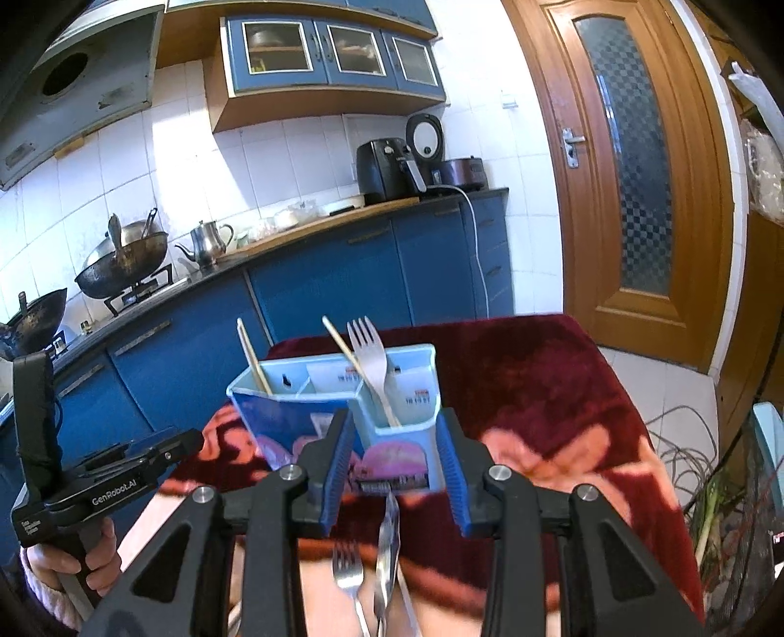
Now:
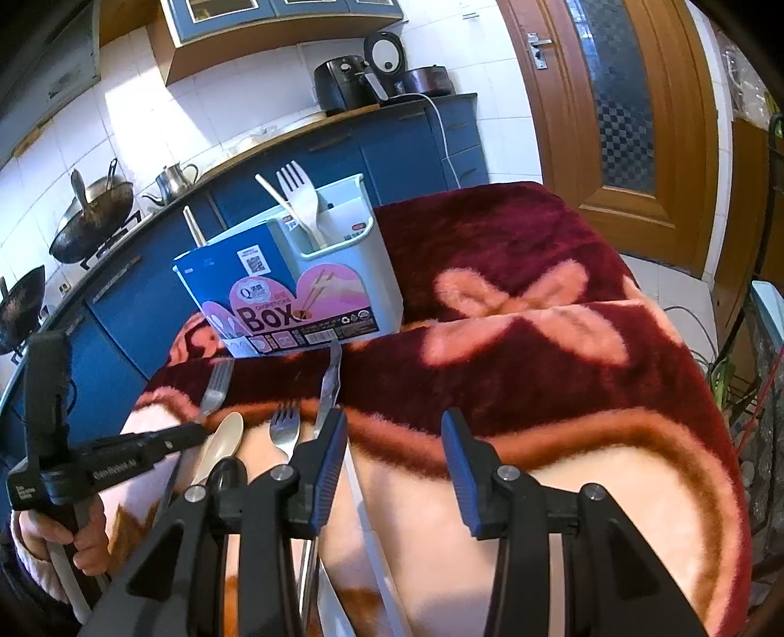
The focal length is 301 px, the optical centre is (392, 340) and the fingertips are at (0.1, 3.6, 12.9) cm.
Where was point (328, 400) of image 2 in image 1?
[387, 552]
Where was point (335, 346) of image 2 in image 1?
[391, 499]
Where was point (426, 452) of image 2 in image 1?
[471, 601]
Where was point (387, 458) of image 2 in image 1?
[440, 602]
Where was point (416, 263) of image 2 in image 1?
[461, 414]
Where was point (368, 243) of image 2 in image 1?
[435, 425]
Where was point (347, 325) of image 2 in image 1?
[403, 483]
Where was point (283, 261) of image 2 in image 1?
[357, 434]
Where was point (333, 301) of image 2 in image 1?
[396, 467]
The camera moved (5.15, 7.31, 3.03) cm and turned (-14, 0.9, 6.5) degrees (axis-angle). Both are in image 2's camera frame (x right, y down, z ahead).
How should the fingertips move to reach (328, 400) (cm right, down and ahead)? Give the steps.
Match in image 1: (387, 552)
Lens distortion: too large to triangulate
Depth by eye ≈ 19.6 cm
Right of the camera ≈ -4.3 cm
Down from the camera ≈ 4.1 cm
Offset = (right, down, depth) − fingertips = (-4.3, 4.1, 19.6) − (0.1, 3.6, 12.9) = (-4.4, 0.5, 6.7) cm
Would the fingertips close on that exact spot? no
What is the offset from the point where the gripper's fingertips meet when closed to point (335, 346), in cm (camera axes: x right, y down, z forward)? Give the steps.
Match in image 1: (391, 499)
Lens distortion: too large to triangulate
Depth by eye ≈ 22.9 cm
Right of the camera = (x − centre x) × depth / focal length = (335 − 392) × 22.9 / 301 = -4.3 cm
Down from the camera = (y − centre y) × depth / focal length = (346 − 340) × 22.9 / 301 = 0.5 cm
Offset = (right, down, depth) − fingertips = (-4.3, 0.5, 22.9) − (0.1, 3.6, 12.9) = (-4.4, -3.1, 10.0) cm
Would the fingertips close on that exact spot? no
